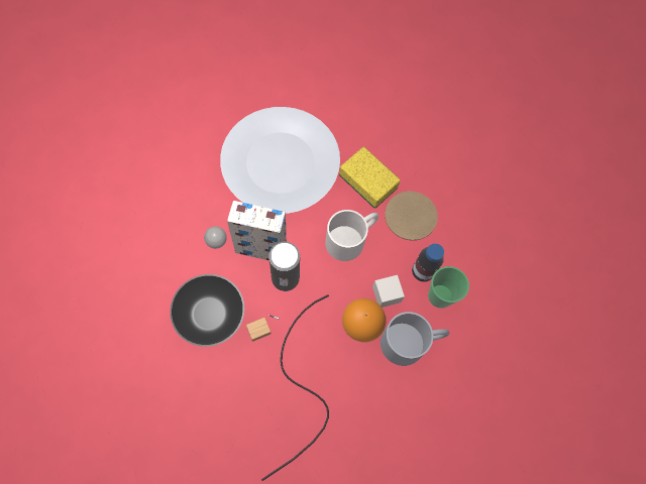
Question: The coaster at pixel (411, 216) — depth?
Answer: 1.25 m

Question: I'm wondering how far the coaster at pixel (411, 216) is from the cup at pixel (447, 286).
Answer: 0.16 m

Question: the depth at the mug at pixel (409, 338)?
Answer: 1.17 m

